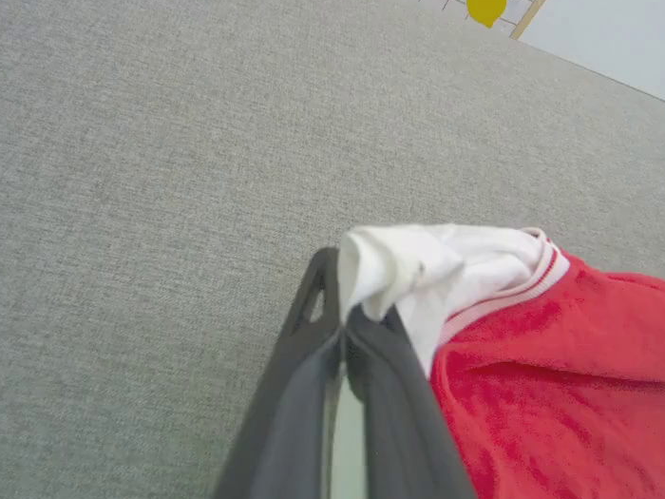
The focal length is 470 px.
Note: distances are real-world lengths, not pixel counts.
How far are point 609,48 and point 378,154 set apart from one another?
3.802 ft

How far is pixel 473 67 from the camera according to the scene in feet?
1.081

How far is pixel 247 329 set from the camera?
17.1cm

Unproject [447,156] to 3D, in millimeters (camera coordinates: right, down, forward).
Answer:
(64, -52, 256)

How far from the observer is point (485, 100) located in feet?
0.999

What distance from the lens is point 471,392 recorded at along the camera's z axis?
0.610 ft

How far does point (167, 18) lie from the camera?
0.244 metres

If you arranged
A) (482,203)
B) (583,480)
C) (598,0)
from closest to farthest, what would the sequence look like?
(583,480) < (482,203) < (598,0)

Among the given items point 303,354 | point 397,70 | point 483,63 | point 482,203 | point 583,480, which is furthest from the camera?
point 483,63

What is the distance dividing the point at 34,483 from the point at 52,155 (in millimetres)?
118

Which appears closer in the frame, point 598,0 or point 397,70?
point 397,70

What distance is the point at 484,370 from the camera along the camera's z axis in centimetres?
19.2

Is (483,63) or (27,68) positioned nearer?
(27,68)

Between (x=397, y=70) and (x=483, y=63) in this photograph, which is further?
(x=483, y=63)

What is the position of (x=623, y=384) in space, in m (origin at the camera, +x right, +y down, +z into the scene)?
(0.132, 0.061, 0.211)

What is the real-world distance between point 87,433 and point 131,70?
16.2cm

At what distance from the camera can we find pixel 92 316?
15.6cm

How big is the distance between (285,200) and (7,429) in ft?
0.417

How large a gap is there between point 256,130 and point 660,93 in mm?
1355

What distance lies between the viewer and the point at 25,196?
16.7cm

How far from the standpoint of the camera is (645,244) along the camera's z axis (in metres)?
0.275

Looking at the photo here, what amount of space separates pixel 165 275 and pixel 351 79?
0.535ft

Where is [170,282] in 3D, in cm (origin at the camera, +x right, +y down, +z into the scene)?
(-6.0, 1.2, 17.0)
